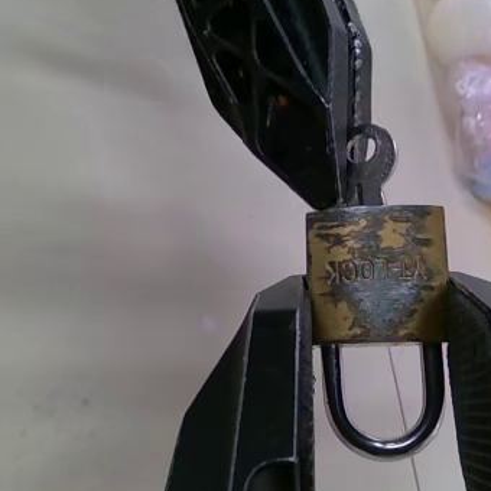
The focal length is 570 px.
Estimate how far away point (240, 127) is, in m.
0.118
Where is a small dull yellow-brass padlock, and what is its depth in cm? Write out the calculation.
Pixel: (377, 259)
Endpoints: (308, 276), (448, 272)
Span in pixels = √((448 - 308)² + (276 - 272)²) = 140 px
Real span ≈ 2.4 cm
Distance = focal length × real span / span in pixels = 570 × 2.4 / 140 = 9.8 cm
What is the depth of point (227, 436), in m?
0.062
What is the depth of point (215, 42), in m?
0.111
